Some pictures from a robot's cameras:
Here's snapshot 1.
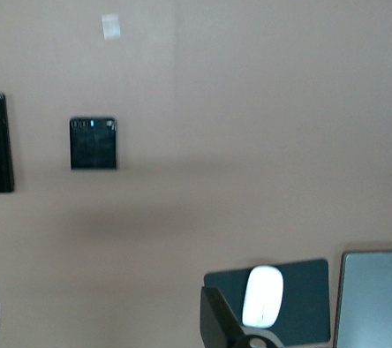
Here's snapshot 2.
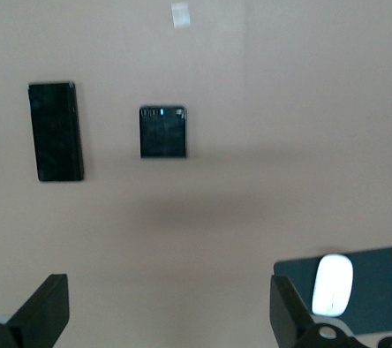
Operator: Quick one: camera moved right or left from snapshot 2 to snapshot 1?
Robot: Right.
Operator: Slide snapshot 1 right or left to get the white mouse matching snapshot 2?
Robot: Right.
